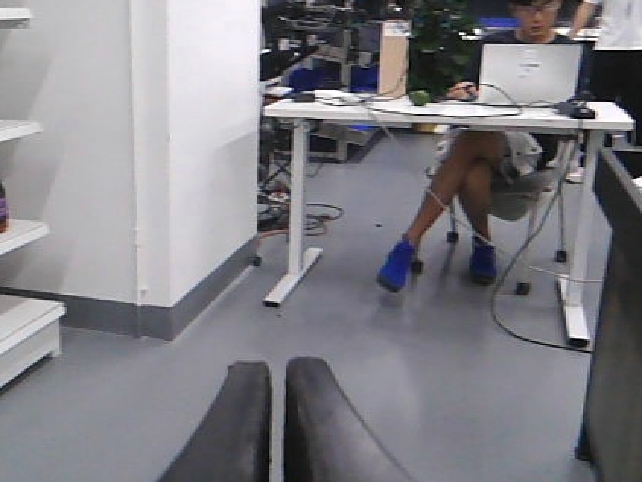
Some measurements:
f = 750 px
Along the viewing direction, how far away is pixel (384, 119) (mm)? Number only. 2614
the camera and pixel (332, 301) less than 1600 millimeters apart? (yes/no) No
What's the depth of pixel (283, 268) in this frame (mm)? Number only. 3261
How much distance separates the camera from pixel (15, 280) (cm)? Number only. 255.7
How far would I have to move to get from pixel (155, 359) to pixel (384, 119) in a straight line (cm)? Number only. 111.6
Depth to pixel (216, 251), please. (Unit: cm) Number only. 283.0
